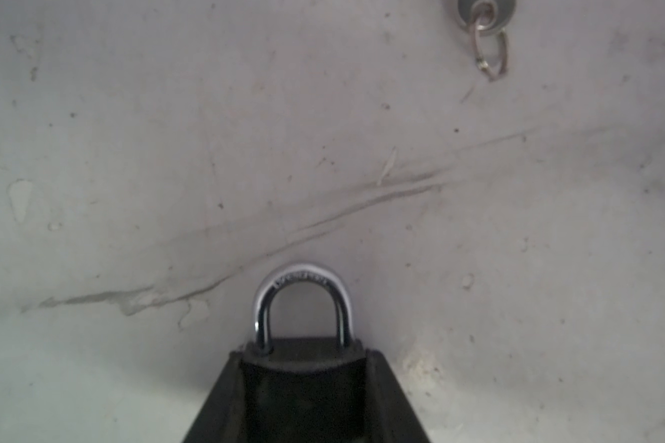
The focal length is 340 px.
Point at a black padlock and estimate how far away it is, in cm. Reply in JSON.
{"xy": [304, 376], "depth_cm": 8.3}
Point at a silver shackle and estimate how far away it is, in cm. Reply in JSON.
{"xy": [297, 272], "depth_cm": 9.3}
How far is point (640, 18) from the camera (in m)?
0.08
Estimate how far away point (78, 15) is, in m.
0.08
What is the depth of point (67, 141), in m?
0.09
